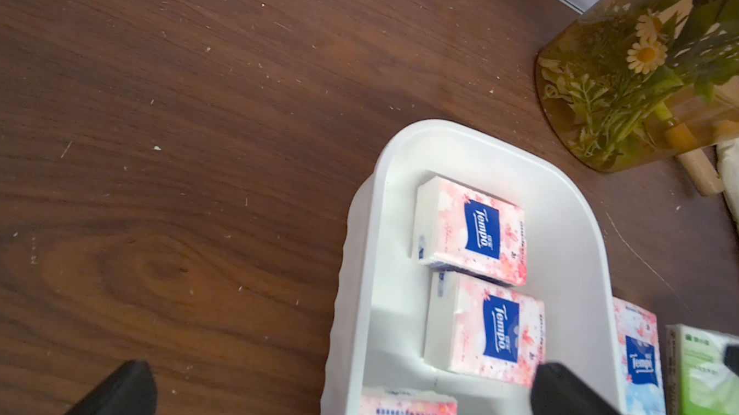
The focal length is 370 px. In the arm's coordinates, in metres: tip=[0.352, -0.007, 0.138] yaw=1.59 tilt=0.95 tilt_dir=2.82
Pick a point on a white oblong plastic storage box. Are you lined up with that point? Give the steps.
White oblong plastic storage box: at (363, 298)
Spot straight below the gripper: (257, 352)
Gap right in the image ~ 0.034 m
Gap up in the image ~ 0.022 m
Image right, in the arm's axes = (cos(yaw), sin(yaw)) = (cos(1.59), sin(1.59)) = (-0.019, 1.000)
Image up, in the arm's axes = (-sin(yaw), cos(yaw)) = (-1.000, -0.019)
Move = gap right * image right + gap up * image up = 0.034 * (-0.019, 1.000) + 0.022 * (-1.000, -0.019) = (-0.023, 0.034) m
New position = tip + move = (0.352, -0.007) + (-0.023, 0.034) = (0.329, 0.027) m
Length of the move = sqrt((-0.023)**2 + 0.034**2) = 0.041 m
Lined up (within 0.02 m)? 0.041 >= 0.02, so no
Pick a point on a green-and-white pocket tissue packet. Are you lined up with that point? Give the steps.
Green-and-white pocket tissue packet: at (714, 404)
Spot straight below the gripper: (257, 352)
Gap right in the image ~ 0.347 m
Gap up in the image ~ -0.041 m
Image right, in the arm's axes = (cos(yaw), sin(yaw)) = (cos(1.59), sin(1.59)) = (-0.019, 1.000)
Image up, in the arm's axes = (-sin(yaw), cos(yaw)) = (-1.000, -0.019)
Move = gap right * image right + gap up * image up = 0.347 * (-0.019, 1.000) + (-0.041) * (-1.000, -0.019) = (0.034, 0.348) m
New position = tip + move = (0.352, -0.007) + (0.034, 0.348) = (0.386, 0.341) m
Length of the move = sqrt(0.034**2 + 0.348**2) = 0.350 m
Lined up (within 0.02 m)? 0.350 >= 0.02, so no
